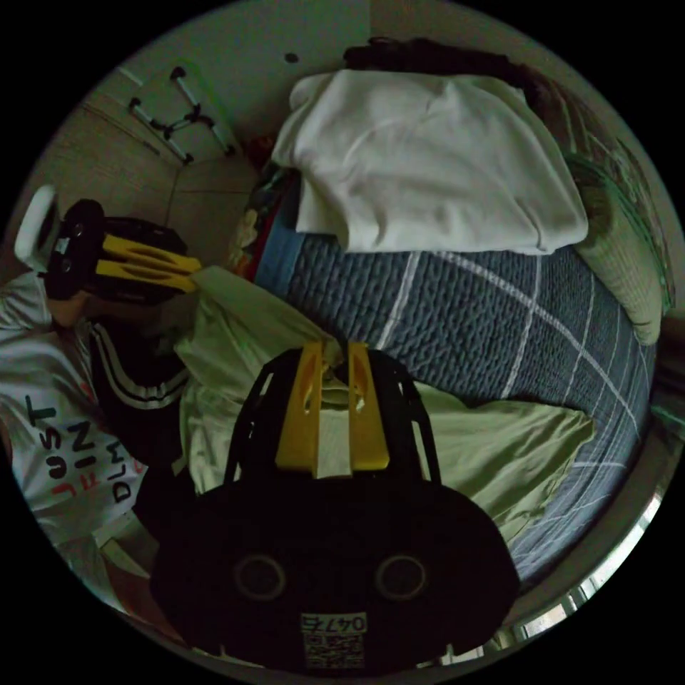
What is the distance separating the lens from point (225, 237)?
2.811ft

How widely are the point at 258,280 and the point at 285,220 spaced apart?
8.1 cm

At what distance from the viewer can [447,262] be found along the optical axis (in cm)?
22.1

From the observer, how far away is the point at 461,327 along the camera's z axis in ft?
0.759

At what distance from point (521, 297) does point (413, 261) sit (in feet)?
0.592

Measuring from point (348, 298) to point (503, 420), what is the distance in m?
0.285

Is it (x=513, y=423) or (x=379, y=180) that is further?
(x=513, y=423)

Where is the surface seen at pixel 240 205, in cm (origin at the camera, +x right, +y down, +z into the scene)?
(-55.7, -75.8, 83.1)

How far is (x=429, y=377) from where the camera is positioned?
24.1cm

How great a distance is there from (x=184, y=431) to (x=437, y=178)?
53.5 centimetres

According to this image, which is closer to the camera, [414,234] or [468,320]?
[414,234]

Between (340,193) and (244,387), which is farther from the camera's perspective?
(244,387)

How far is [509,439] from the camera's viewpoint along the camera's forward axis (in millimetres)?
249

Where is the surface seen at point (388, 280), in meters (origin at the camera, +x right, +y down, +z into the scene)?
(0.052, -0.079, 0.225)

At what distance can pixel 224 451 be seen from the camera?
0.860ft

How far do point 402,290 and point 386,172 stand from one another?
0.143m

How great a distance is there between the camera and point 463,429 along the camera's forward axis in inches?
9.36

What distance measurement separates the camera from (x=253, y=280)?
0.758 feet

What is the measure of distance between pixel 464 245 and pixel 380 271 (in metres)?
0.106

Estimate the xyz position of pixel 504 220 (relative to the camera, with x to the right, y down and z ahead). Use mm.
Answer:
(188, -149, 162)

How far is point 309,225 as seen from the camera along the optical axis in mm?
203
